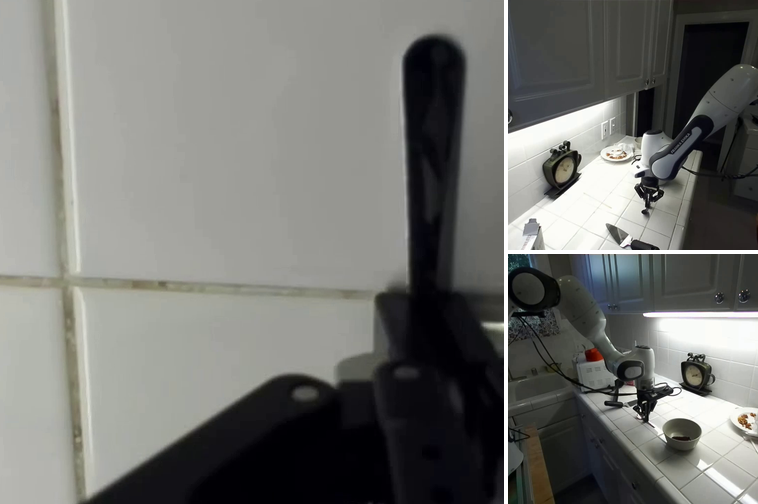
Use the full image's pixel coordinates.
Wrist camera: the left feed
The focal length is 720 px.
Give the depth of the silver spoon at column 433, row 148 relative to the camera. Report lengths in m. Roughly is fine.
About 0.15 m.
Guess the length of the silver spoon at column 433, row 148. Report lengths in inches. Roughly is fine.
Estimated 2 in.
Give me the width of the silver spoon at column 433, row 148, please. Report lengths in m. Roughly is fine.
Around 0.01 m across.
